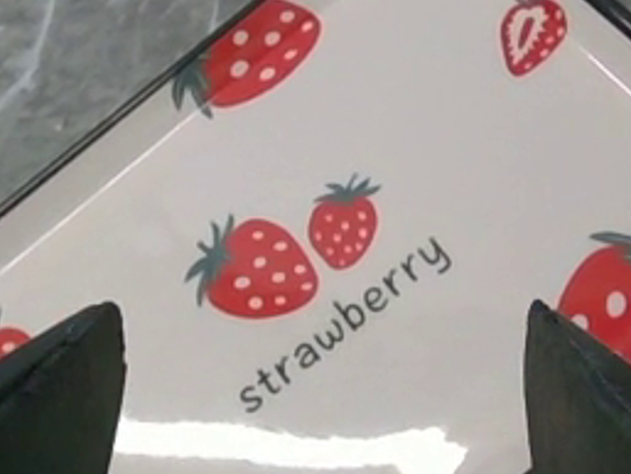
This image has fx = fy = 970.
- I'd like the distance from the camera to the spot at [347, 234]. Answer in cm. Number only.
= 42.7
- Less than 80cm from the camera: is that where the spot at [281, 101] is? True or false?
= True.
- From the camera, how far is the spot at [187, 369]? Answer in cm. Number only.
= 43.1
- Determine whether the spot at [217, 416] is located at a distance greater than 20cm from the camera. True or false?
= True.
